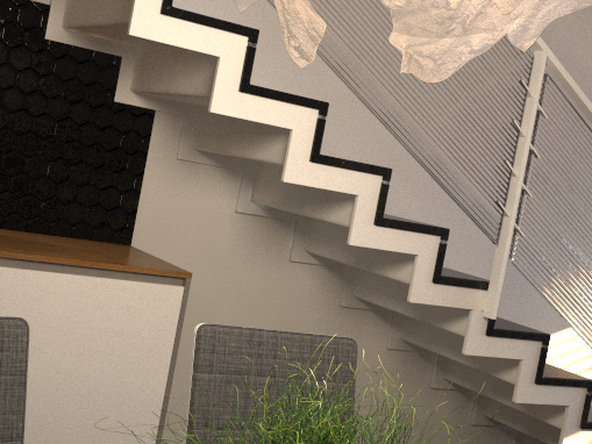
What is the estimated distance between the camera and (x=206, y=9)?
13.3ft

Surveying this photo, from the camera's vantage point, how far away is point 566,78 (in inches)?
147

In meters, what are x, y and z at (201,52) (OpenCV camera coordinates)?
(-0.28, -0.51, 3.13)

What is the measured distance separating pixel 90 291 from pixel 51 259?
16 centimetres

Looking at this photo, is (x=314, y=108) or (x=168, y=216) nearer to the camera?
(x=314, y=108)

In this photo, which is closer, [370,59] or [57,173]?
[370,59]

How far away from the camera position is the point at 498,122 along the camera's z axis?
363 centimetres

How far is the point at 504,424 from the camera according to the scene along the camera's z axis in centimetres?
509

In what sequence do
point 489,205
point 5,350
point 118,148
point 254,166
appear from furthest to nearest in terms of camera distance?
point 254,166 > point 118,148 > point 489,205 > point 5,350

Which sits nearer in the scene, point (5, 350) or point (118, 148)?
point (5, 350)

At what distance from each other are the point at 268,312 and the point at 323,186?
113 cm

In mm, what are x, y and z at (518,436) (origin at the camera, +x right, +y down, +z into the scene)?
(1120, 1081, 5149)

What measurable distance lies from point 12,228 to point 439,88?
162 cm

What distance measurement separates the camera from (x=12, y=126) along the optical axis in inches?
147

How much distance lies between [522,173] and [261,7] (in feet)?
4.19

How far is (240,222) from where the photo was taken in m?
4.26

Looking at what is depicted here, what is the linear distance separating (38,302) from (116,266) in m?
0.27

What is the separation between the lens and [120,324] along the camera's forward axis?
3.41 meters

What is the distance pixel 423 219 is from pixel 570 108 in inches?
43.1

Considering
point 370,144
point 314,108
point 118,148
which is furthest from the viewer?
point 370,144

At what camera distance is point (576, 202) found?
387cm

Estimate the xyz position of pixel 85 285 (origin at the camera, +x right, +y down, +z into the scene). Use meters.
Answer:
(-0.67, 0.20, 3.34)

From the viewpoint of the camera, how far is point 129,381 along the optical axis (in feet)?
11.3
